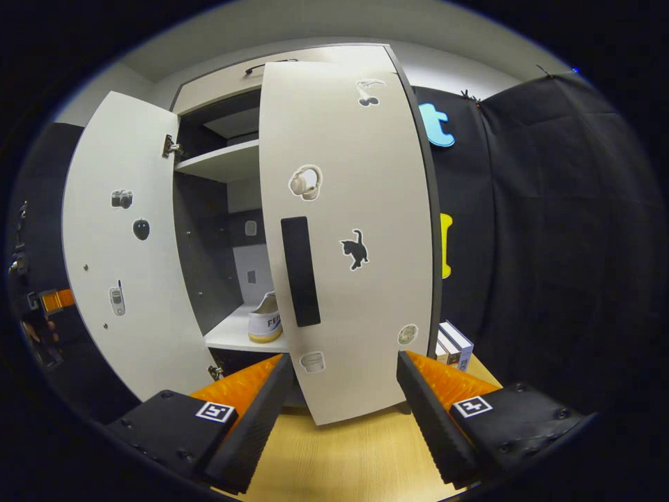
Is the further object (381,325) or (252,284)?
(252,284)

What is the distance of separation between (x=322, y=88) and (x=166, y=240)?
16.74 inches

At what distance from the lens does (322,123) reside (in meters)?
0.290

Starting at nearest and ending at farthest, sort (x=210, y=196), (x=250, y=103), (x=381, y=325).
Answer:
(x=381, y=325), (x=250, y=103), (x=210, y=196)

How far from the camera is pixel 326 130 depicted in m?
0.292

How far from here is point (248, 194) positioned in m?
0.626

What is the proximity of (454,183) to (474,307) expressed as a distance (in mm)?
621

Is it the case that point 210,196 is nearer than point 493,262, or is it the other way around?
point 210,196

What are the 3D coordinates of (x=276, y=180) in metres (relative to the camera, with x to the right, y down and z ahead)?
(-0.083, -0.115, 0.297)

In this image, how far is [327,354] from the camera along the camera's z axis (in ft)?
1.109

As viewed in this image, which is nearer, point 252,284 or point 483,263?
point 252,284

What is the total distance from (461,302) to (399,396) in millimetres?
607

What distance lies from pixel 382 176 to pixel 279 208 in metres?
0.158

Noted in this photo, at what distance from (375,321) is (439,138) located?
34.13 inches

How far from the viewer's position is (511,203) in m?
0.711

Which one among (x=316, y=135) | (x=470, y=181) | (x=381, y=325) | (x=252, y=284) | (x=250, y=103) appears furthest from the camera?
(x=470, y=181)

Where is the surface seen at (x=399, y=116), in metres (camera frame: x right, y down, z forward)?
(0.107, -0.254, 0.296)

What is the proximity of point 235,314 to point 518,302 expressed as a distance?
108.4 cm

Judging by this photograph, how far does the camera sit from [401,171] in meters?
0.309

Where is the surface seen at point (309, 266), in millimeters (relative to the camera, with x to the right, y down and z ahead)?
(-35, 25, 311)

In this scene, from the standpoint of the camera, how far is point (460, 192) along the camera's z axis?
0.771 meters

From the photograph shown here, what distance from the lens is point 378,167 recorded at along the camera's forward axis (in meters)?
0.306

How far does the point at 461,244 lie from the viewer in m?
0.792
